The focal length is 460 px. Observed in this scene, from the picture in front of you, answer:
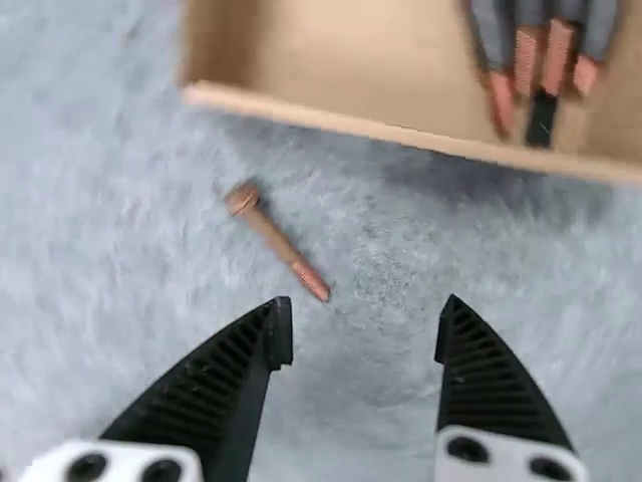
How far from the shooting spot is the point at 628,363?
0.921 feet

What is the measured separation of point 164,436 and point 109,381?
18.6 centimetres

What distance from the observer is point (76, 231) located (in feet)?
0.70

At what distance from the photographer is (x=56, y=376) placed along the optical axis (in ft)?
0.78

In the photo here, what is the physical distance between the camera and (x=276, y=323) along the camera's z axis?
120mm

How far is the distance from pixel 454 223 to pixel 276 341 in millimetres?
149

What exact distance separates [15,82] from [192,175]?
80mm

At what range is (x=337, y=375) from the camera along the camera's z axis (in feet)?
0.84

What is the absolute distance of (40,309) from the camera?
22.6cm

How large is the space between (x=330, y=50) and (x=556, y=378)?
0.23 metres

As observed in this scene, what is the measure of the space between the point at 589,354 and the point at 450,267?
11.2cm

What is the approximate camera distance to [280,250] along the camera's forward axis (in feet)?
0.72

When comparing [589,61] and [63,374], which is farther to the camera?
[63,374]

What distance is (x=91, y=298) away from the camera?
226mm

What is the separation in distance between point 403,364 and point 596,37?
180 millimetres

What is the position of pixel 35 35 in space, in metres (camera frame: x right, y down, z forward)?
(-0.111, -0.081, 0.186)

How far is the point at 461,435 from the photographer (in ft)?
0.25

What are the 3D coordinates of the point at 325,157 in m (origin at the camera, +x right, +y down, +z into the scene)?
(0.008, -0.037, 0.218)

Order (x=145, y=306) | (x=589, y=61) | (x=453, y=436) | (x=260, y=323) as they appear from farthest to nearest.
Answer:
(x=145, y=306) → (x=589, y=61) → (x=260, y=323) → (x=453, y=436)

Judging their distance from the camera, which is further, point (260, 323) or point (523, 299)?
point (523, 299)

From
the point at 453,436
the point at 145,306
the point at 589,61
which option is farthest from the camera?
the point at 145,306

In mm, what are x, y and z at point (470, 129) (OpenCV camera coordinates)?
(77, -50, 216)
